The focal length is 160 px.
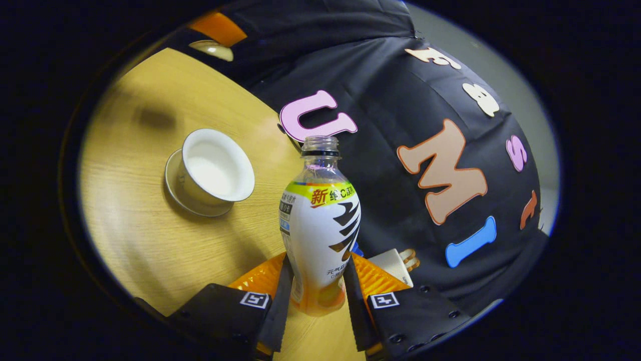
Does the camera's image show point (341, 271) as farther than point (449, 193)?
No

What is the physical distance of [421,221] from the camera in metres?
0.493

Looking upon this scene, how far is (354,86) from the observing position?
0.580 meters

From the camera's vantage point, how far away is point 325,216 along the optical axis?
0.283 ft

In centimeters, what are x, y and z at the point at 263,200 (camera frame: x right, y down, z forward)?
(-9.5, 2.9, 25.2)

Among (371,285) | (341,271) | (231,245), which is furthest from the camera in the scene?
(231,245)

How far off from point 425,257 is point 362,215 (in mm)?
329

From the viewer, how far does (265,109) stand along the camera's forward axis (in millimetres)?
636

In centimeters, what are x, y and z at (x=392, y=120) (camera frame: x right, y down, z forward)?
(28.4, -29.0, 54.6)

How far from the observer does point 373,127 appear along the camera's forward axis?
57.5cm

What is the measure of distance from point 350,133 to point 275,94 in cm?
43.8

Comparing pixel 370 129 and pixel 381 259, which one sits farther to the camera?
pixel 370 129

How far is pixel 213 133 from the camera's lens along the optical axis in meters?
0.127

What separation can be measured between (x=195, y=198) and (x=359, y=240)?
0.579m

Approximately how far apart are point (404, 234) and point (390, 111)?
1.804 ft

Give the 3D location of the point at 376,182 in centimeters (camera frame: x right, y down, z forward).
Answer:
(20.7, -1.0, 57.5)

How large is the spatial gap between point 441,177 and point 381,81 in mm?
523

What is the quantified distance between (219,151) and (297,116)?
0.588m

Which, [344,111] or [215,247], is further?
[344,111]

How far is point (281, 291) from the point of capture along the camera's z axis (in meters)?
0.076

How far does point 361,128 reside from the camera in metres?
0.590

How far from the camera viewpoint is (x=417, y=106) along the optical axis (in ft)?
1.655

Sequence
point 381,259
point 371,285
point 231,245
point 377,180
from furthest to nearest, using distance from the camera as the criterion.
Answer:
point 377,180 > point 381,259 > point 231,245 > point 371,285
